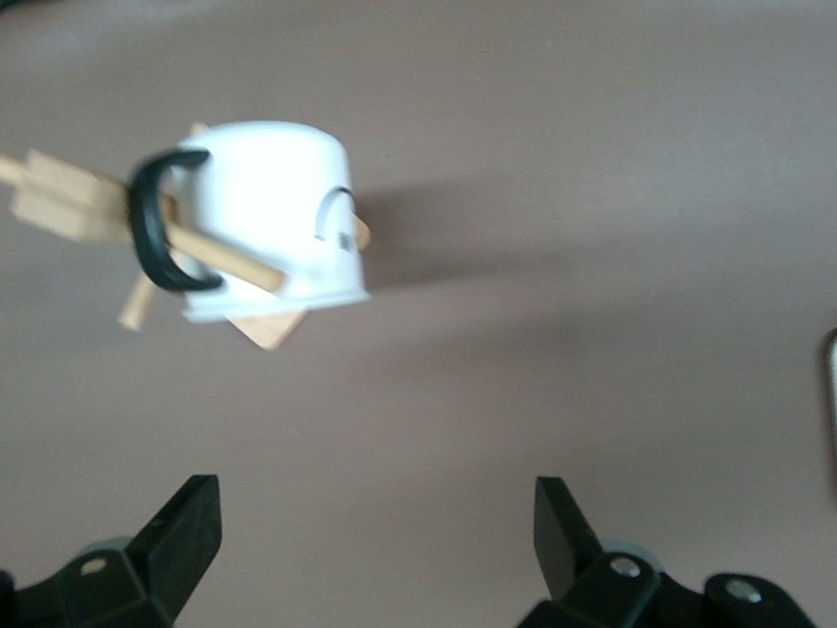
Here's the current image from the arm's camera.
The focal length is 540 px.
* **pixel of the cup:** <277, 227>
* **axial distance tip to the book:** No book in view.
